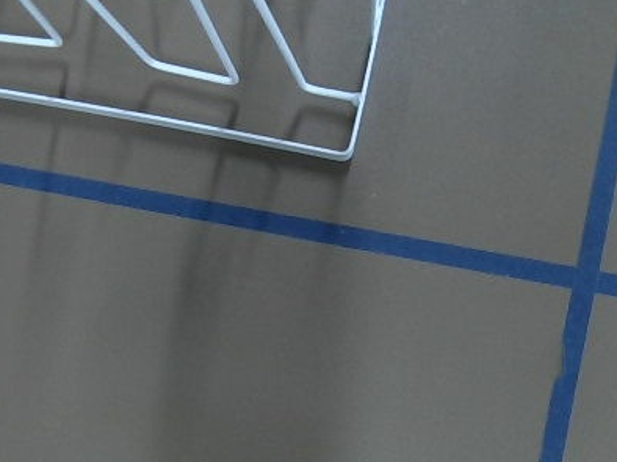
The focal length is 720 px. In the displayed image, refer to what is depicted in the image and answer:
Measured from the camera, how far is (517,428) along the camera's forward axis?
0.321 m

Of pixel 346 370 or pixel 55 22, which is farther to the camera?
pixel 55 22

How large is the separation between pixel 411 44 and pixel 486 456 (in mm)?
189

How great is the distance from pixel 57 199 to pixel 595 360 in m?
0.259

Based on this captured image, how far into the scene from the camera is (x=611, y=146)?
32.8 cm

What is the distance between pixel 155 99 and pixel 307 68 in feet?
0.240

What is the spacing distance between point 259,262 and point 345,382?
2.68 inches

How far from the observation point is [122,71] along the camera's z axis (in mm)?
347

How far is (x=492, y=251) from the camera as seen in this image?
0.328m

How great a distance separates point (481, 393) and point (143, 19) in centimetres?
23.5

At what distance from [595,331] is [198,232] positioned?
185mm

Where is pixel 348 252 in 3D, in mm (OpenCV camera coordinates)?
(18, 10, 333)

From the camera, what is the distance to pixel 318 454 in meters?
0.327

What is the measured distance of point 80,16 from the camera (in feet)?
1.148

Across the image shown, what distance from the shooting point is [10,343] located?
34.2 centimetres

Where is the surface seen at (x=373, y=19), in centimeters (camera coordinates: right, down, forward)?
(3.0, -9.7, 33.8)

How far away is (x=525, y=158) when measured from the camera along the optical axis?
33.0 cm

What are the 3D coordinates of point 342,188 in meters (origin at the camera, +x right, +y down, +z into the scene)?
(0.015, -0.019, 0.335)

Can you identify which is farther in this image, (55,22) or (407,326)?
(55,22)

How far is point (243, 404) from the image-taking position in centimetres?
33.1
